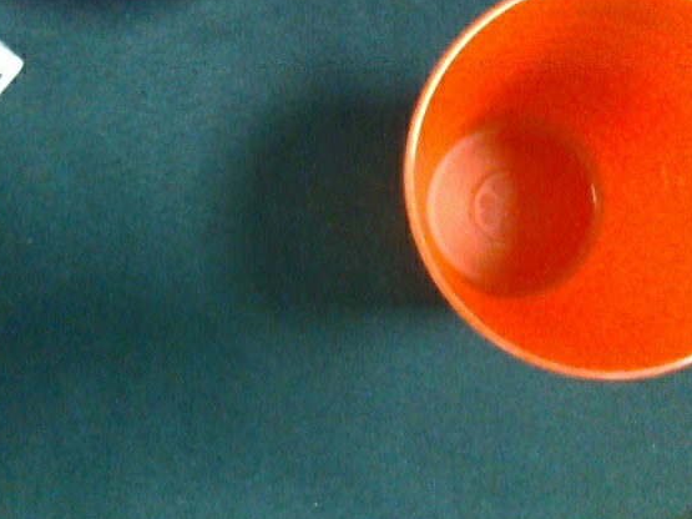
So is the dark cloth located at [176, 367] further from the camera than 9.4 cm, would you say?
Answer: Yep.
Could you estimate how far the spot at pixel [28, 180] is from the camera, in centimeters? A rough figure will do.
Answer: 23 cm.
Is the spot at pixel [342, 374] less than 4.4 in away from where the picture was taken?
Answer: Nope.
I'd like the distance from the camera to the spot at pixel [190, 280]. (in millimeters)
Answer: 229 mm.
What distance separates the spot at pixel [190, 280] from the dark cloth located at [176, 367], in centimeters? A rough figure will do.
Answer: 3 cm.
